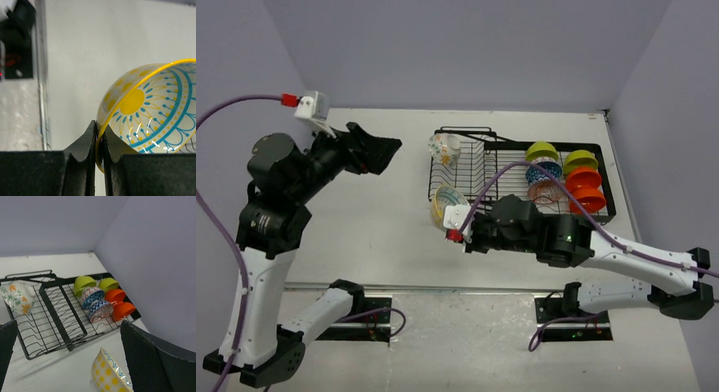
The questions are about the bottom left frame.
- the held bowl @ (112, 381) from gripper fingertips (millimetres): 172
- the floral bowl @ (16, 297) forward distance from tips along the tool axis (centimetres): 25
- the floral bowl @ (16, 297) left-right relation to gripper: left
